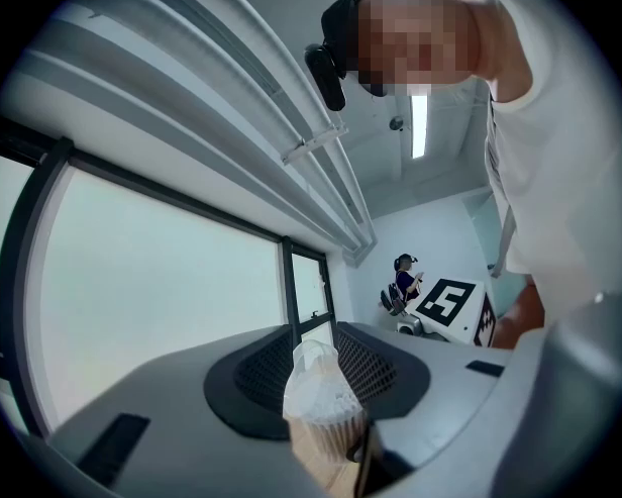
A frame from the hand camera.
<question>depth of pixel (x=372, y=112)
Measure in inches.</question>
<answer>Roughly 64.0 inches</answer>
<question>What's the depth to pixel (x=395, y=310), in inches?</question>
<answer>Roughly 79.0 inches</answer>
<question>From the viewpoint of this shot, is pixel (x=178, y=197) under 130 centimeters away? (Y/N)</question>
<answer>Y</answer>
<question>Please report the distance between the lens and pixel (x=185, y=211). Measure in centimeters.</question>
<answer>Roughly 77.8 centimeters</answer>
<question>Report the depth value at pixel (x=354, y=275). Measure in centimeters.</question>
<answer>Roughly 271.4 centimeters</answer>
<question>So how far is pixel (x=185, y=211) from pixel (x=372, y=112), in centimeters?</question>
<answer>Roughly 249.0 centimeters</answer>
